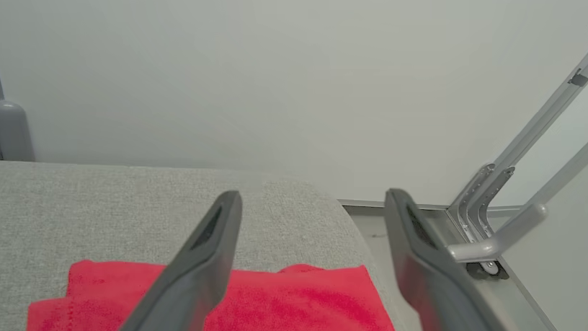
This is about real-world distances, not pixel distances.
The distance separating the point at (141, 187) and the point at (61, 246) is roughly 0.076 metres.
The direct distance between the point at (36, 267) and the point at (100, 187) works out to 0.078 metres.
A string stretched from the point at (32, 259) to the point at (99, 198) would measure 0.063 metres.
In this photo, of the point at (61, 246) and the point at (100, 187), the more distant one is the point at (100, 187).
